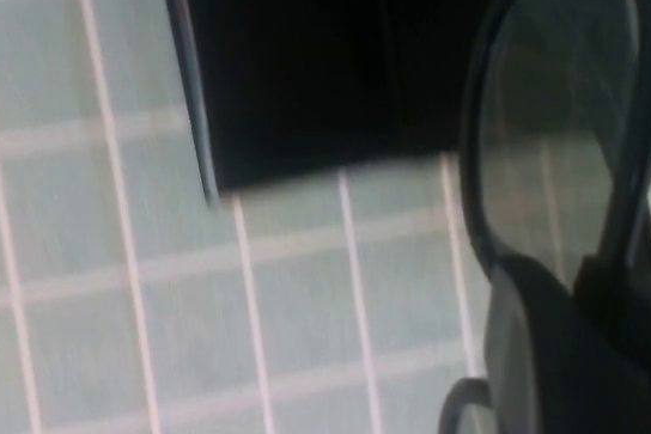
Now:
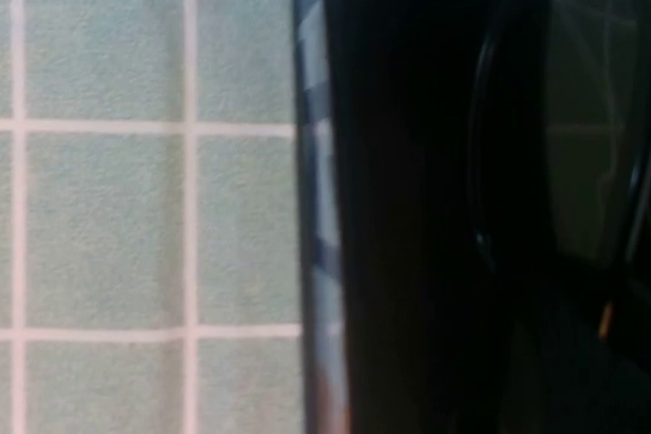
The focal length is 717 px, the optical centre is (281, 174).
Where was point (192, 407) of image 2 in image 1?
[96, 39]
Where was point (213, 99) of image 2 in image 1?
out of view
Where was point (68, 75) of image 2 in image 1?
out of view
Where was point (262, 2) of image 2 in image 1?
out of view
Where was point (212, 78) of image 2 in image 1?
out of view
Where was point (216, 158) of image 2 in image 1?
out of view
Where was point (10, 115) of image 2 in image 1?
out of view
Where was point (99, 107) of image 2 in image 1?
out of view
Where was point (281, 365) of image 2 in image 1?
[154, 6]
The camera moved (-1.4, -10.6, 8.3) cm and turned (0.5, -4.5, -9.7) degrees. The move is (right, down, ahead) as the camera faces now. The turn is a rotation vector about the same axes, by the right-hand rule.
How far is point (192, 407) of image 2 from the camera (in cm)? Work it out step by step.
In image 1: (96, 39)
Lens distortion: small
With the camera's turn undone = (96, 39) rotated by (-0.5, 4.5, 9.7) degrees = (179, 23)
Shift in y = 23 - 407 = -384 px
Pixels from centre = 23 - 174 = -151 px
Depth = (focal length * move down - pixels from centre * move ahead) / shift = (717 * (-10.6) - (-151) * 8.3) / (-384) = (-7600.2 - (-1253.3)) / (-384) = -6346.9 / (-384) = 16.5 cm
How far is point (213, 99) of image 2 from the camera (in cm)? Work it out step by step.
In image 1: out of view, so can't triangulate
Estimated depth ≈ 16.8 cm
